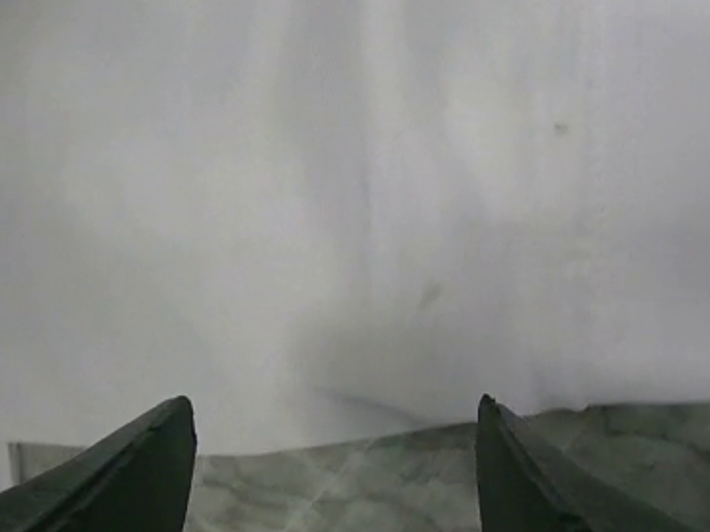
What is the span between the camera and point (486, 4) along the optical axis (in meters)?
0.161

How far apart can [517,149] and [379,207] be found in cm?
3.3

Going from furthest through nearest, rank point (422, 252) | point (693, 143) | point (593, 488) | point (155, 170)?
point (155, 170) → point (422, 252) → point (693, 143) → point (593, 488)

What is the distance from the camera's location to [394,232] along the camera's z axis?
0.175 meters

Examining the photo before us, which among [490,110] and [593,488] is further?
[490,110]

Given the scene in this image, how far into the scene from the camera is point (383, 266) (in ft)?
0.581

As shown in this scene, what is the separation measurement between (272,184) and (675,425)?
0.346 feet

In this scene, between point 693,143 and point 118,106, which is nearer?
point 693,143

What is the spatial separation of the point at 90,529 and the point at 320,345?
97 mm

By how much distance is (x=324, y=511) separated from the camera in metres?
0.192

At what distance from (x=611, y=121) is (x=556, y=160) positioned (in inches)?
0.51

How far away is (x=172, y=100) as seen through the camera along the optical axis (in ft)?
0.628

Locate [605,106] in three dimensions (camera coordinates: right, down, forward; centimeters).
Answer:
(5.0, -3.2, 15.5)

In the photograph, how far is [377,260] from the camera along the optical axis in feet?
0.582

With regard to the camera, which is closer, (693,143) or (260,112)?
(693,143)

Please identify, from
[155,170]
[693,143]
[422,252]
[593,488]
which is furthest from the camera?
[155,170]

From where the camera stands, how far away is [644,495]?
16.3 cm

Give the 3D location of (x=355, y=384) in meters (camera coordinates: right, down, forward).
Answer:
(0.000, 0.029, 0.183)

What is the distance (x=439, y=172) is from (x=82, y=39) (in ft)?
0.326

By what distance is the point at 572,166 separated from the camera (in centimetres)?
15.9

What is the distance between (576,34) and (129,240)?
120mm

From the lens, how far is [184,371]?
200mm

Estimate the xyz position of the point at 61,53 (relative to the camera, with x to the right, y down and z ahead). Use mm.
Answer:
(-76, -55, 202)
